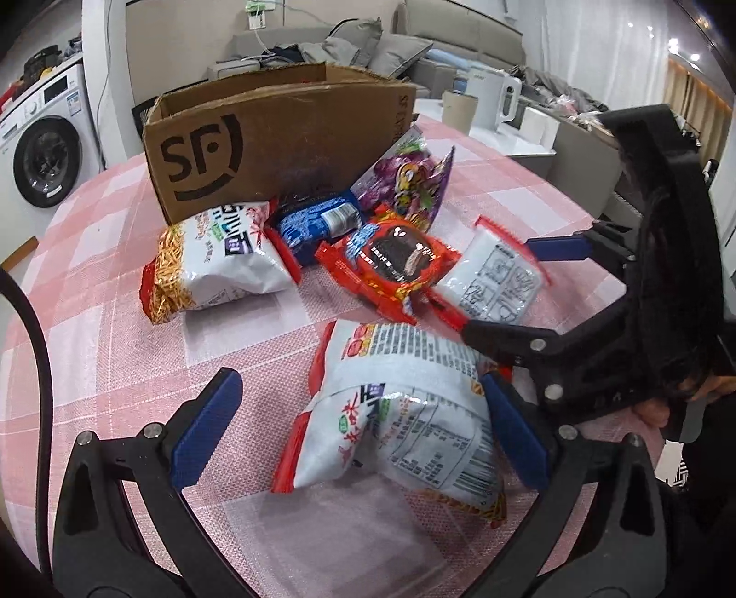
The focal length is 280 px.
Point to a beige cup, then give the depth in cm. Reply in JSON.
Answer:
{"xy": [459, 109], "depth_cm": 52.8}

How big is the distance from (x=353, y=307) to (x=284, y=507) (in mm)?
115

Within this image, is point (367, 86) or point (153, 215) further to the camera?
point (153, 215)

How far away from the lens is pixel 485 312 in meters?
0.140

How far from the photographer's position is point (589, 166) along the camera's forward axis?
73.4 centimetres

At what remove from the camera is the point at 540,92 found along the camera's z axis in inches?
33.70

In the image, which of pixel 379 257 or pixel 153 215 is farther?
pixel 153 215

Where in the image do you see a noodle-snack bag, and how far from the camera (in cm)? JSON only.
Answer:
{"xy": [215, 266], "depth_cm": 13.2}

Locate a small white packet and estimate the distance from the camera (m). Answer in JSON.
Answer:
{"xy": [493, 281], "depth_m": 0.148}

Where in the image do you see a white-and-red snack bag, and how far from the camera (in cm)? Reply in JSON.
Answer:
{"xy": [399, 413], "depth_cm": 7.9}

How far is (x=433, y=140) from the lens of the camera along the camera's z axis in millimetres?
367

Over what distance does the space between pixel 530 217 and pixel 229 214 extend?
27.6cm

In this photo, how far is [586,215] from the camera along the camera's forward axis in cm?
27.9

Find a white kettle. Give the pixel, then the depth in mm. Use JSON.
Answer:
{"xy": [495, 98], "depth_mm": 702}

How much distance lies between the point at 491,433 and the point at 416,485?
1.27 inches

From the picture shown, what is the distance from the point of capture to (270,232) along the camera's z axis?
15.7cm

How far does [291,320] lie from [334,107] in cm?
14.4

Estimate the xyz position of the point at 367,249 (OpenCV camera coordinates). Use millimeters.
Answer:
(4, -20, 148)

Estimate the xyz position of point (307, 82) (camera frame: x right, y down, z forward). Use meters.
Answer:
(-0.061, -0.237, 0.260)

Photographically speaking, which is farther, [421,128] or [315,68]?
[421,128]

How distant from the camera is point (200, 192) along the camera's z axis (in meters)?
0.160

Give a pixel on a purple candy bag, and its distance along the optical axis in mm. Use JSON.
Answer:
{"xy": [410, 179], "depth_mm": 184}

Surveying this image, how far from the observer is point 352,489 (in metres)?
0.099
